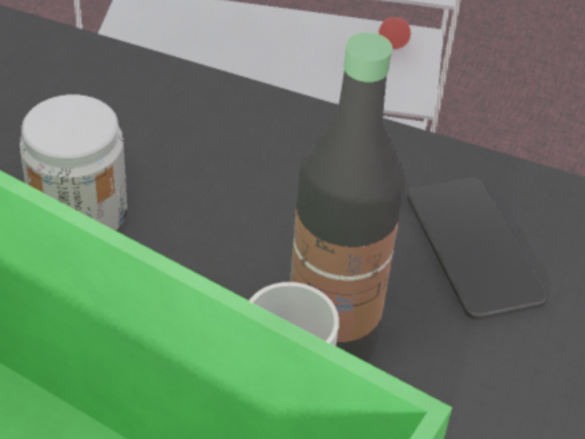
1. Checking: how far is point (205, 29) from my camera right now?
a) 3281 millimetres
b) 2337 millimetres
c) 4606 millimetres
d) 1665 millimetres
b
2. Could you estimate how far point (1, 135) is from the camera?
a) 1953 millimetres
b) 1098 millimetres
b
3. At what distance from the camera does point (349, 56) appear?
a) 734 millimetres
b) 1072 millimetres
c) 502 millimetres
a
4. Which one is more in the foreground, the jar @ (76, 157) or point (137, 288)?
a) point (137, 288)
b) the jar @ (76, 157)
a
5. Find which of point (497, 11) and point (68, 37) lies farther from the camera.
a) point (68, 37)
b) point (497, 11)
b
